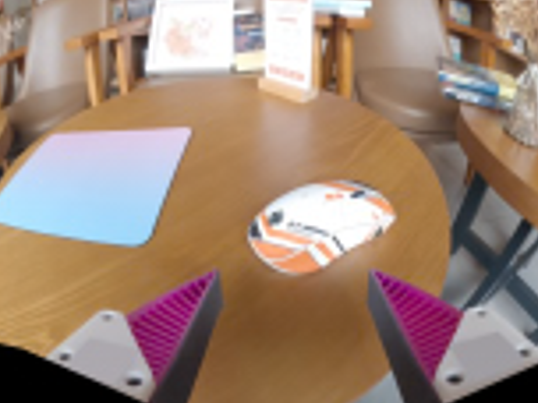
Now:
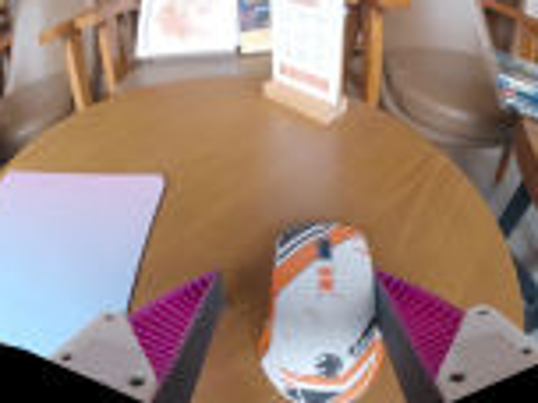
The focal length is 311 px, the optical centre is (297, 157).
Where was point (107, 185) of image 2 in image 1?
[146, 135]
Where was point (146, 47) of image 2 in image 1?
[155, 63]
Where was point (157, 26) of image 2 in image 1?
[164, 46]
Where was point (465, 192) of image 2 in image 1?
[400, 138]
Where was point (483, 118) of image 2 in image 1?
[436, 114]
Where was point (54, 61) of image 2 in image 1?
[67, 74]
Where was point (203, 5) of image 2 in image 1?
[204, 30]
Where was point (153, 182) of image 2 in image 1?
[179, 133]
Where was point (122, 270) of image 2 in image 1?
[161, 174]
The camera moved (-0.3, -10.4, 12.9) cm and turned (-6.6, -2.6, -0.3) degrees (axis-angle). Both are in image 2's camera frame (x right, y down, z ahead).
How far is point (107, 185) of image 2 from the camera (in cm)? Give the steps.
Same point in image 1: (146, 135)
Lens distortion: too large to triangulate
Depth: about 26.3 cm
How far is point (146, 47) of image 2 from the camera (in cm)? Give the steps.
Same point in image 1: (155, 63)
Lens distortion: too large to triangulate
Depth: about 75.7 cm
